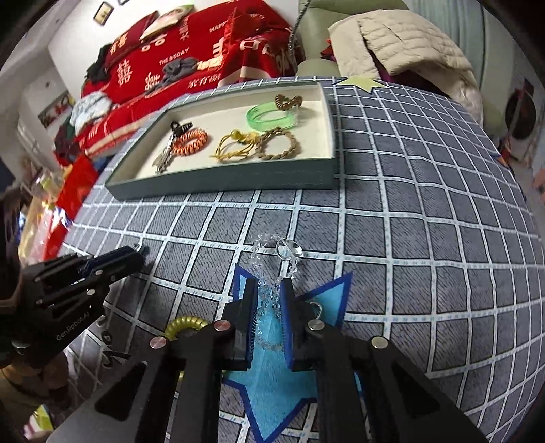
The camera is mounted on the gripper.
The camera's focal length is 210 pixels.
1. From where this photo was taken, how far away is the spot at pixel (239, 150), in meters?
0.215 m
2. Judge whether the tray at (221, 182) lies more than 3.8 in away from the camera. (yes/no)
yes
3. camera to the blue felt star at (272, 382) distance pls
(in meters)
0.110 m
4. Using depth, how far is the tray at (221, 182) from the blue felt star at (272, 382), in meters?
0.174 m
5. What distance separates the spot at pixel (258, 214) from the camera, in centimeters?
18.3 cm
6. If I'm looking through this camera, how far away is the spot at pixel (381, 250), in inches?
5.6 in
